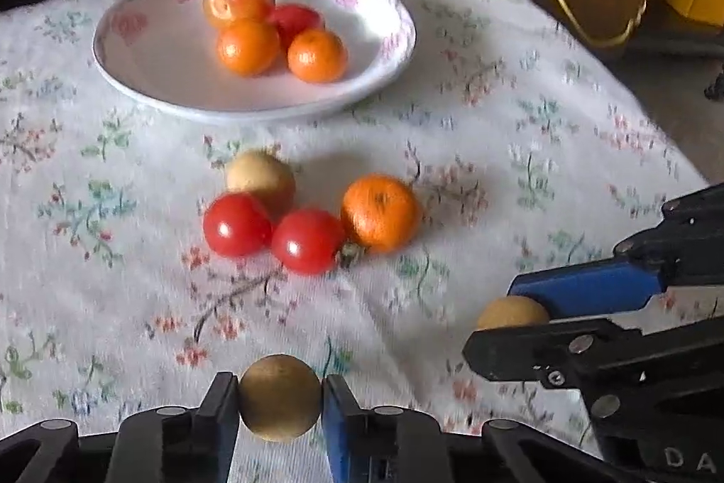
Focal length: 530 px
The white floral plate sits 0.291 m from the camera.
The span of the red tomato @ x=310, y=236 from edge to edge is 0.025 m.
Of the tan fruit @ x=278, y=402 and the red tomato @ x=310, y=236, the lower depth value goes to the tan fruit.
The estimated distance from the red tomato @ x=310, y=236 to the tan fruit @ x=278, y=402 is 0.079 m.
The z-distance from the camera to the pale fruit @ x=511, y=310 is 0.163 m.
